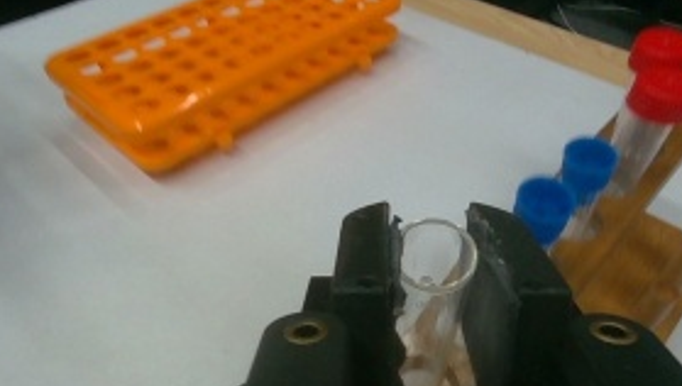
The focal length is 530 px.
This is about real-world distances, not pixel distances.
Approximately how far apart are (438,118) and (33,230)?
0.271 metres

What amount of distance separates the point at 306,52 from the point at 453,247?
0.319 metres

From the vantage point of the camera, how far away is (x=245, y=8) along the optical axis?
1.383 feet

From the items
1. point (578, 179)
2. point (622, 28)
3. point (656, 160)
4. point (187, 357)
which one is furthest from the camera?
point (622, 28)

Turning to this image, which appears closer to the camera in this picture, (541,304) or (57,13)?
(541,304)

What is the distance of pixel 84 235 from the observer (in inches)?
12.62

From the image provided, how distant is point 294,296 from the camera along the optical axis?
278 mm

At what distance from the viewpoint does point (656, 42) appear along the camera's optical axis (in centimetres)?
19.0

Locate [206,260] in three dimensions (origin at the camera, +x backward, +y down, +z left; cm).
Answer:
(-30.1, 3.8, 7.4)

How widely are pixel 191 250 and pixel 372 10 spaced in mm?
228

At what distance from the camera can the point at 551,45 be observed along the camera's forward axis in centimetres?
49.3

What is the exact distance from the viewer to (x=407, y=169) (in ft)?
1.134

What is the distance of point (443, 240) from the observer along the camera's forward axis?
0.083 meters

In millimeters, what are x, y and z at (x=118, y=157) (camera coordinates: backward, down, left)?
(-373, -24, 150)

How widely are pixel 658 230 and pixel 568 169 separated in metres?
0.150

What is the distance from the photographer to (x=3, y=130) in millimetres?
404

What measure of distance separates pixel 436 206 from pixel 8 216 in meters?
0.261

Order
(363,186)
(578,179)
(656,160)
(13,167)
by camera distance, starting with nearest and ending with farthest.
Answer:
(578,179)
(656,160)
(363,186)
(13,167)

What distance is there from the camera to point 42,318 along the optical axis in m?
0.279

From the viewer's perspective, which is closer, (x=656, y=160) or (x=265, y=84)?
(x=656, y=160)

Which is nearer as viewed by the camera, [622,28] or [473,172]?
[473,172]

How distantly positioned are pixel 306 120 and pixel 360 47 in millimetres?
80

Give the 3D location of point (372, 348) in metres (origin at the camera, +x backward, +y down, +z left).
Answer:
(-0.071, 0.021, -0.004)
